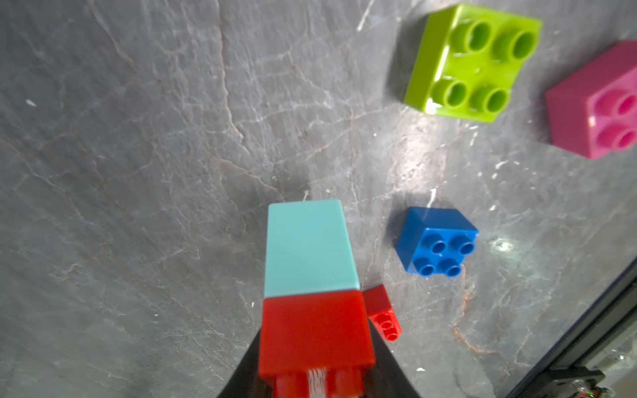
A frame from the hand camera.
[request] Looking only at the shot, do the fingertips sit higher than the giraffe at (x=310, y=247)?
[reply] No.
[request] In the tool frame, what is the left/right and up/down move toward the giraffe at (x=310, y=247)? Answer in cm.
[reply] Just 0.3 centimetres left and 3.4 centimetres up.
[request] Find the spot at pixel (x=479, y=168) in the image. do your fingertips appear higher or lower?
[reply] In the image, the fingertips appear lower than the spot at pixel (x=479, y=168).
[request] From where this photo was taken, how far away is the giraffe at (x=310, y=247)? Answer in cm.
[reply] It's about 8.5 centimetres away.
